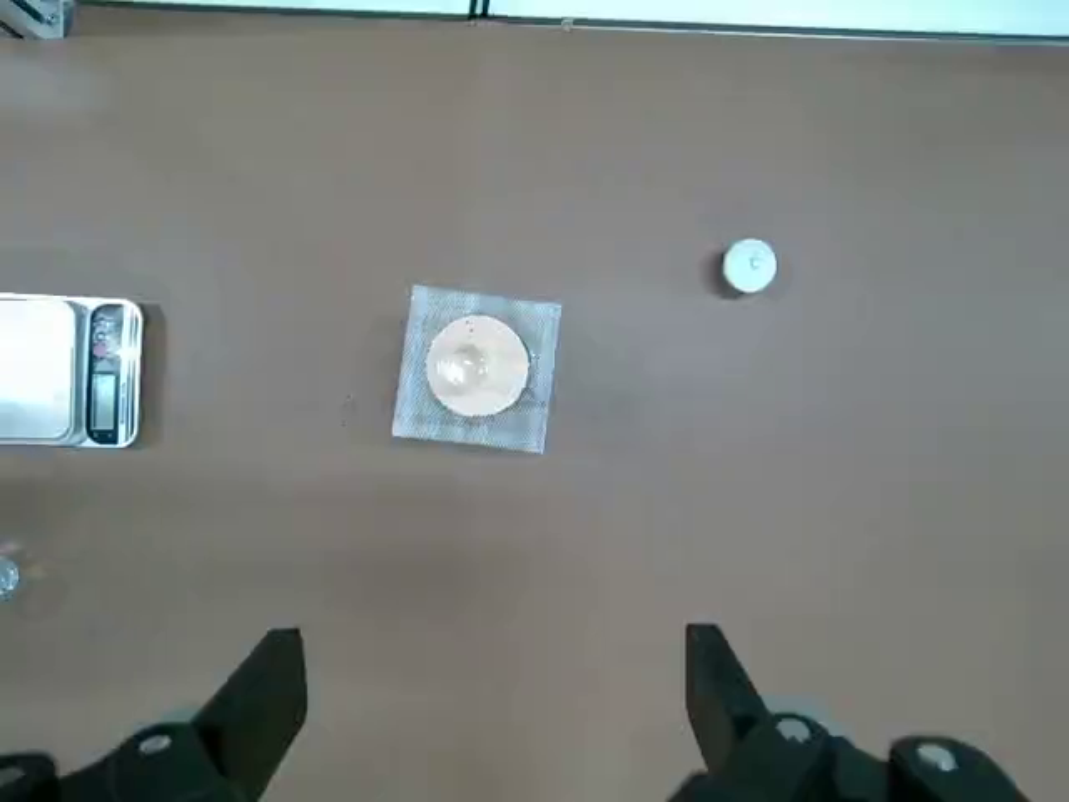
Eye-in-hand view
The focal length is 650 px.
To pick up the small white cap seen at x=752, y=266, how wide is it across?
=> 5.3cm
